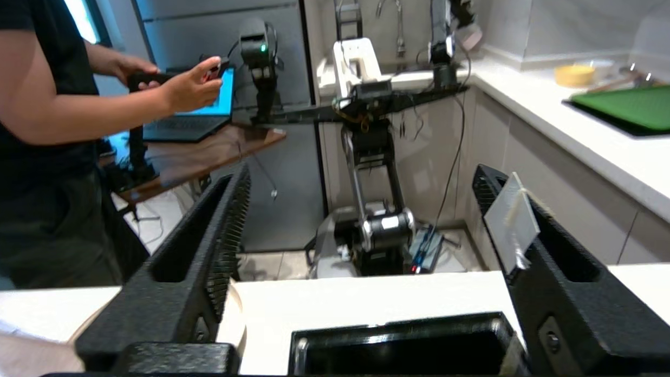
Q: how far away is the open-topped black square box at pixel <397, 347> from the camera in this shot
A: ~21.1 cm
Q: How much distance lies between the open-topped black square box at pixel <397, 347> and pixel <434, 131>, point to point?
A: ~152.5 cm
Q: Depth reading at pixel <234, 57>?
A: ~134.0 cm
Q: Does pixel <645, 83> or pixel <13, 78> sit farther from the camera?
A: pixel <645, 83>
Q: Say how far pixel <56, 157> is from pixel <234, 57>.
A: ~81.2 cm
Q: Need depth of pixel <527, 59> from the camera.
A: ~138.9 cm
